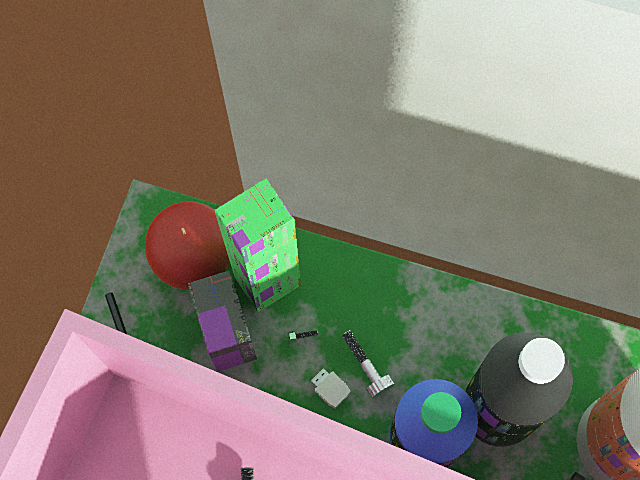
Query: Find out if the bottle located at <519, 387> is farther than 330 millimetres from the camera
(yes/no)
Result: yes
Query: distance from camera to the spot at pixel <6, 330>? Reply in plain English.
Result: 1681 millimetres, roughly.
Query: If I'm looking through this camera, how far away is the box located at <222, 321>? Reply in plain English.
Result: 930 millimetres from the camera.
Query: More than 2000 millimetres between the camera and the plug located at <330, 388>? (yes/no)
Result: no
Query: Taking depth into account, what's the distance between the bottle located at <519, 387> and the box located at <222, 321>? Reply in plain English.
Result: Around 258 millimetres, point to point.
